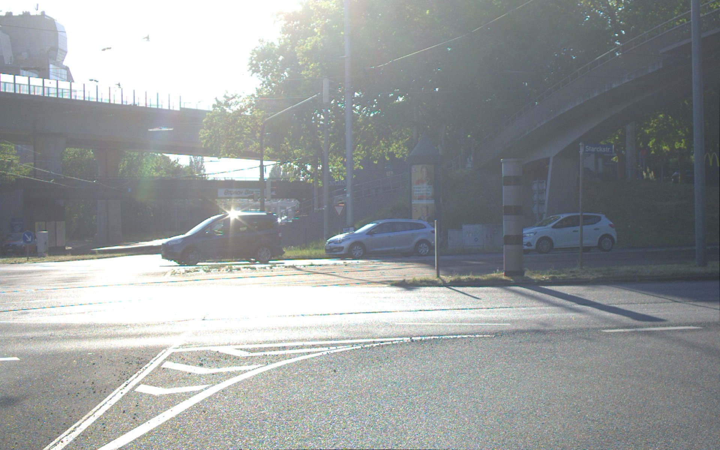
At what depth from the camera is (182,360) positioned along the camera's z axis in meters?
13.4

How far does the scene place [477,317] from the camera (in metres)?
18.7

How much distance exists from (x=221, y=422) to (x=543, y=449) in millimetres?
2419

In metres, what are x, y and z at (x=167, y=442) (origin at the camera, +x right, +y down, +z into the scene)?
(-1.29, 1.49, 8.69)

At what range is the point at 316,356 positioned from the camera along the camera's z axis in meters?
13.9

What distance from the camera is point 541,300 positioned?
2170 centimetres

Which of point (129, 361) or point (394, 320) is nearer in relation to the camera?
point (129, 361)

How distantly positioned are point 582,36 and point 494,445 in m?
66.8

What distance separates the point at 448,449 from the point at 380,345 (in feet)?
20.7

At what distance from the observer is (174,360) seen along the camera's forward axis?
1336 centimetres

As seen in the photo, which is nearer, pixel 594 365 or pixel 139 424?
pixel 139 424

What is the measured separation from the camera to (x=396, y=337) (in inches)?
623

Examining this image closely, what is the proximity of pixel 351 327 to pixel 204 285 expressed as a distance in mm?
9798

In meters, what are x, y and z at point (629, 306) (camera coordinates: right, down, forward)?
(4.38, 1.39, 20.74)

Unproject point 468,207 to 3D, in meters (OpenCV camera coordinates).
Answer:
(5.95, -0.71, 69.23)

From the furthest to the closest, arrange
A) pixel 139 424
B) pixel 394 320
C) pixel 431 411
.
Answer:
pixel 394 320, pixel 431 411, pixel 139 424

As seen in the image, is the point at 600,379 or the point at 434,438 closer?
the point at 434,438

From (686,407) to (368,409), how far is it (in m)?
2.57

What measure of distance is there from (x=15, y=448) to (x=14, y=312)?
11.7m

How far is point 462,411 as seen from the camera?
9.95 m

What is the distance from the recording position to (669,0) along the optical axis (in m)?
63.9

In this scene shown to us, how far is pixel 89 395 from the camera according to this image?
10873 mm

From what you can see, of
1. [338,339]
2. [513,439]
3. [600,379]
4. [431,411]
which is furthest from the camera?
[338,339]
